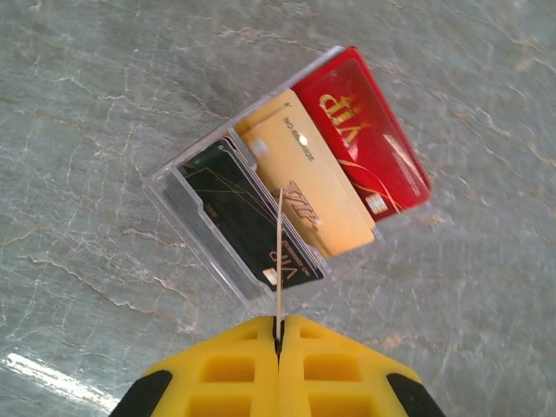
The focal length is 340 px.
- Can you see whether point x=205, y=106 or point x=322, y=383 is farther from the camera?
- It's point x=205, y=106.
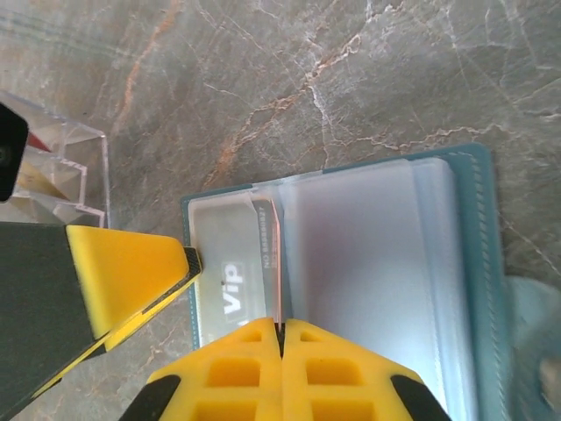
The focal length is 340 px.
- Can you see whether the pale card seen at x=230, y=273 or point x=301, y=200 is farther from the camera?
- It's the pale card seen at x=230, y=273.
